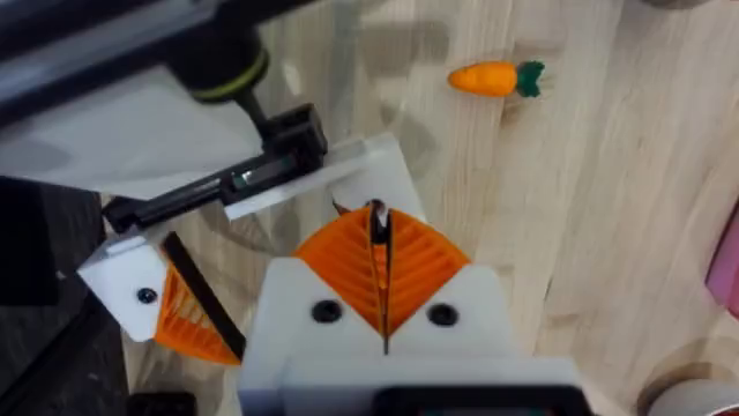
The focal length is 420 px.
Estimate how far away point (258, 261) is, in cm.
41.7
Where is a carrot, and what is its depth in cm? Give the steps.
Pixel: (486, 79)
Edges: (448, 79), (537, 79)
Span in the image = 537 - 448 = 89 px
Actual span ~ 7.3 cm
Depth = focal length * actual span / span in the image = 420 * 7.3 / 89 = 34.4 cm
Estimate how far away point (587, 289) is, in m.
0.468
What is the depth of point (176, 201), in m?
0.188
